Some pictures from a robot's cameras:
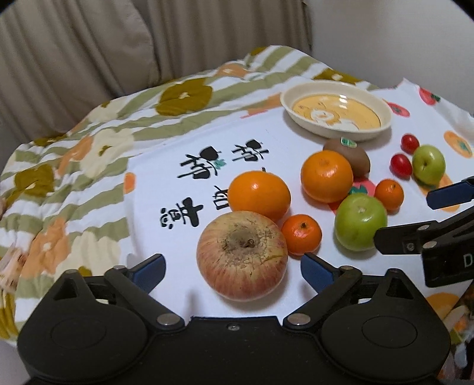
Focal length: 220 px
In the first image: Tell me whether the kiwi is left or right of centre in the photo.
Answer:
Right
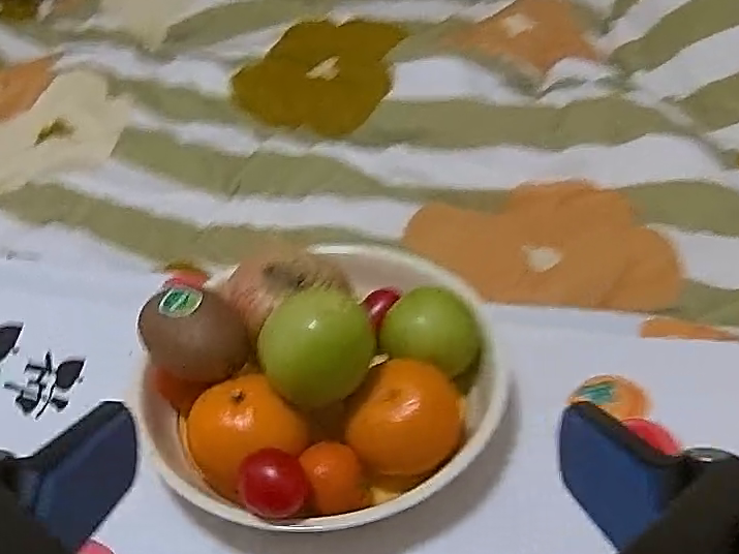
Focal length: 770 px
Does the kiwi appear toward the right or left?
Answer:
Left
